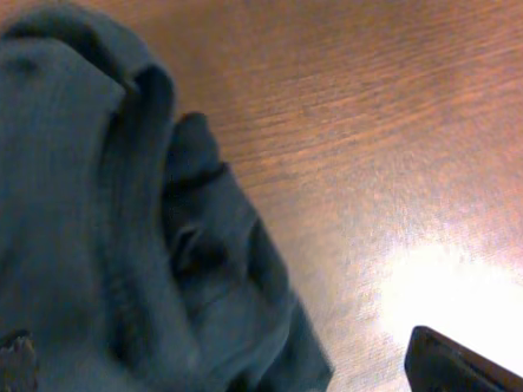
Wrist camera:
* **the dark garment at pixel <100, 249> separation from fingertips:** 95mm
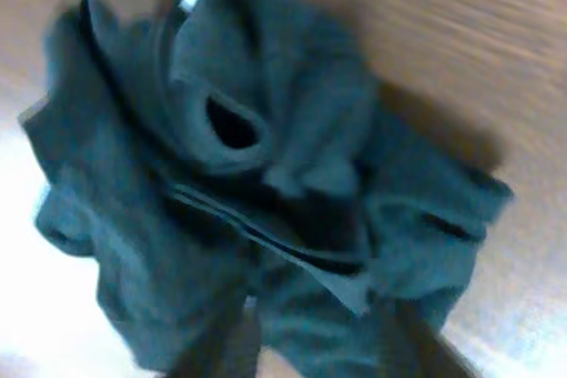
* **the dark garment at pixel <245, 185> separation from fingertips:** 126mm
